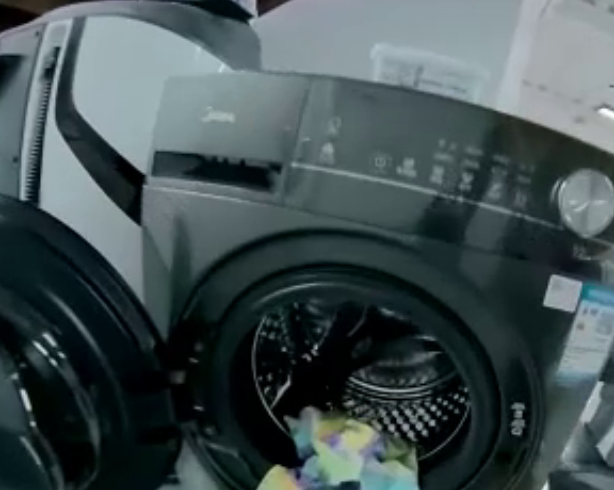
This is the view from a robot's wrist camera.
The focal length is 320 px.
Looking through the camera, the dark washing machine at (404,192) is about 29.6 centimetres away.
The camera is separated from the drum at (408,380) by 75.2 centimetres.
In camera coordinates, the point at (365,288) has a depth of 32.7 centimetres.
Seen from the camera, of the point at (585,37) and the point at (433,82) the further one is the point at (585,37).
